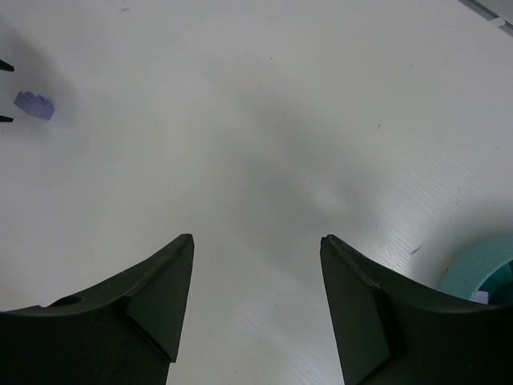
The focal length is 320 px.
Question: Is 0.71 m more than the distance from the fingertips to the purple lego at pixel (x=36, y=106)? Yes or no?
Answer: Yes.

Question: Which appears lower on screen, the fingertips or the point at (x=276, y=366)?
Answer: The point at (x=276, y=366).

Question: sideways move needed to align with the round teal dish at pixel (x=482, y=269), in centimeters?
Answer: 16.9 right

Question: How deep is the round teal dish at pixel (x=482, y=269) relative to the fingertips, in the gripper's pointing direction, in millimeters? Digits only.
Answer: 30

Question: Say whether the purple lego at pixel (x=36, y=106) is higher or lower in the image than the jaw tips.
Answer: Higher.

